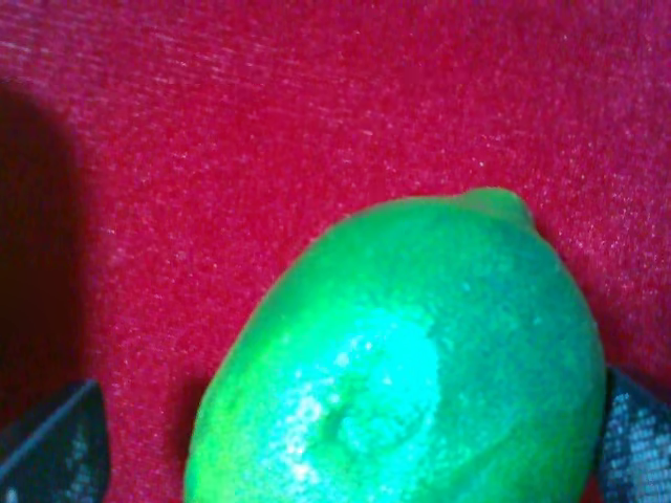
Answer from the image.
**Exercise: find the lateral displacement from the fingertips to the fruit at column 420, row 362. (in mm) No need to be exact.**
right by 8 millimetres

**Determine, in the wrist camera frame, whether the TCP must shift up or down to point straight at the fruit at column 420, row 362.**
up

